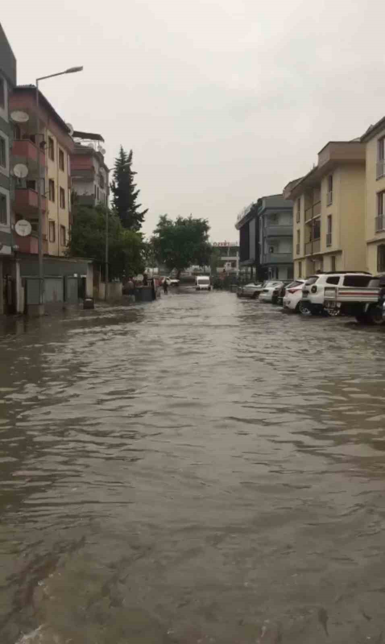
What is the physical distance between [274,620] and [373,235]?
34.3 metres

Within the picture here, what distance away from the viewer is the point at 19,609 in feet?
11.0

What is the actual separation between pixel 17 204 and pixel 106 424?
29519 millimetres

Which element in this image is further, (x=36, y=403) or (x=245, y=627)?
(x=36, y=403)

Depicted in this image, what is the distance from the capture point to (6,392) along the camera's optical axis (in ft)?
32.9

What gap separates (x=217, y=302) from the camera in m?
47.6

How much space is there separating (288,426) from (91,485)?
2755 millimetres

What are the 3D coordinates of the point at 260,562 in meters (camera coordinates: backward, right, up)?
(-3.89, 0.38, -1.33)

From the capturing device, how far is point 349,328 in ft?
73.6

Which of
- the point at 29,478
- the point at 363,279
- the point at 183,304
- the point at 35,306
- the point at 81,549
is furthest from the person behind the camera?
the point at 183,304

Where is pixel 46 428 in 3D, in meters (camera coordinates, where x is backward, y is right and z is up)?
(-7.56, -1.56, -1.13)

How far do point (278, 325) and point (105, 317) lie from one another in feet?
28.8

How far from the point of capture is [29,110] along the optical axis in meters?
39.2

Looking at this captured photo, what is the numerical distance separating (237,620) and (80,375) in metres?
8.73

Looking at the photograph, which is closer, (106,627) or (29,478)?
(106,627)

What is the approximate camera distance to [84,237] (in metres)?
51.8

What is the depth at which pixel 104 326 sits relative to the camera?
24.1 meters

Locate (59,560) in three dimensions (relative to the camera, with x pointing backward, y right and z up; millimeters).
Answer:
(-3957, -742, -1333)

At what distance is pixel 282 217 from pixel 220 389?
219 ft

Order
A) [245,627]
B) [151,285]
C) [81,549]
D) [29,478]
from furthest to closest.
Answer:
[151,285], [29,478], [81,549], [245,627]

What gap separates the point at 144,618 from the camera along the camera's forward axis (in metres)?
3.27

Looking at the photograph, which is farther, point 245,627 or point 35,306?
point 35,306

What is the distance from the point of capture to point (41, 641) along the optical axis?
3049mm
